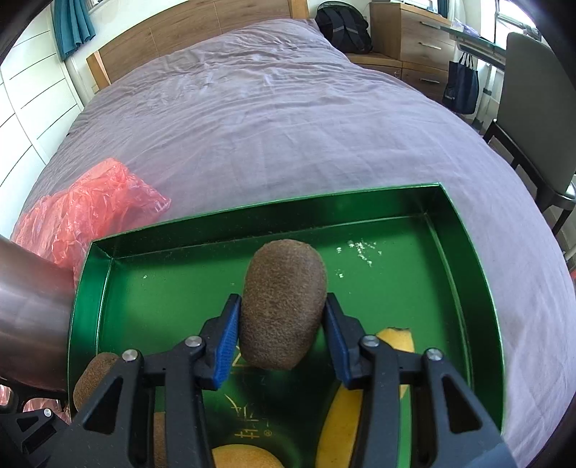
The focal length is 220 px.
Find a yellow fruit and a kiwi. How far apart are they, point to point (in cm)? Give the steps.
Yellow fruit: pixel (341, 424), depth ≈ 7.0 cm
Kiwi: pixel (284, 283), depth ≈ 10.3 cm
Offset across the image ≈ 6.6 cm
Depth offset = 10.3 - 7.0 = 3.3 cm
Distance = √(offset across the image² + depth offset²) = √(6.6² + 3.3²) = 7.4 cm
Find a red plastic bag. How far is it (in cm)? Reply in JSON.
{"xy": [108, 200], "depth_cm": 15.8}
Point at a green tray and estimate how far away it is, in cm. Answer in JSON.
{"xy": [396, 251], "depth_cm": 13.8}
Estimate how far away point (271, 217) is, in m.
0.147
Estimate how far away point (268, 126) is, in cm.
24.2
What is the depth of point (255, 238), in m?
0.160
